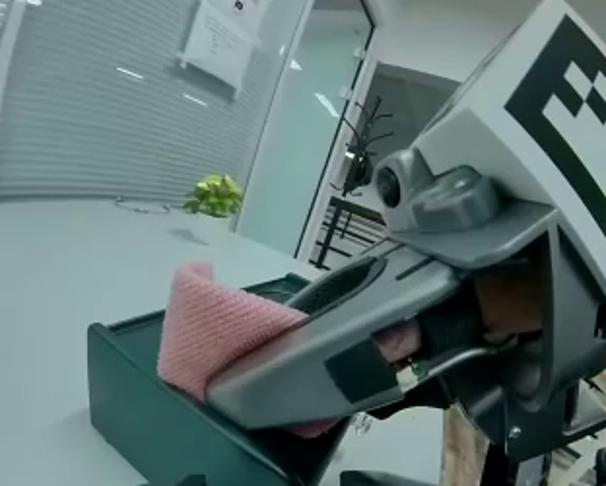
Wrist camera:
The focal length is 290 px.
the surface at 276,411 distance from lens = 0.100 m
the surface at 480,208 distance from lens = 0.101 m
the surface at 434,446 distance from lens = 0.210 m
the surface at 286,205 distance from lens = 2.050 m
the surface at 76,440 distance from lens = 0.110 m
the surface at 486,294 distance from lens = 0.104 m
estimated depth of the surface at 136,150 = 0.873 m
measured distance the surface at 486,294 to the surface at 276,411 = 0.093 m
